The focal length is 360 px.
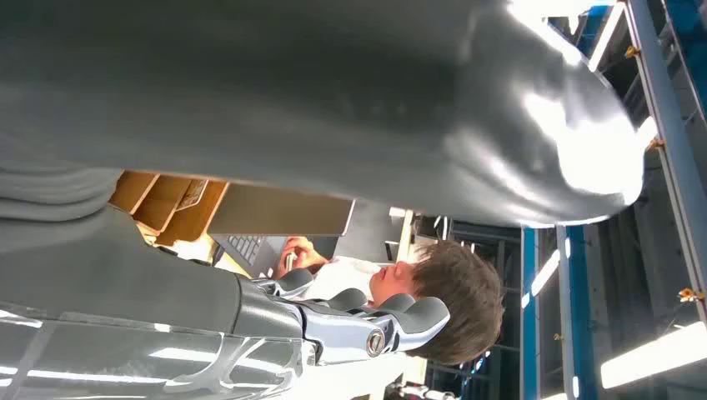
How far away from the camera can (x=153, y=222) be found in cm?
30.5

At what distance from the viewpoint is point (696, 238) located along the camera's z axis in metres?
1.957

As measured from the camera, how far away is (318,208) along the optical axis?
1.477ft

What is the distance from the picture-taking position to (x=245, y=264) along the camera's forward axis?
0.610 metres

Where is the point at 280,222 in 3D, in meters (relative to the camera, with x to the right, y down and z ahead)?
(-0.092, 0.023, 0.464)

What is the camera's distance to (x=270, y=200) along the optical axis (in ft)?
1.626

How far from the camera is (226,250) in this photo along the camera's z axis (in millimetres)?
550

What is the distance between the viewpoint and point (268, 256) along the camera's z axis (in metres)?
0.676

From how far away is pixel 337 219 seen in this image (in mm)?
429

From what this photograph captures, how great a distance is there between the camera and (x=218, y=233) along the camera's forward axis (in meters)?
0.496
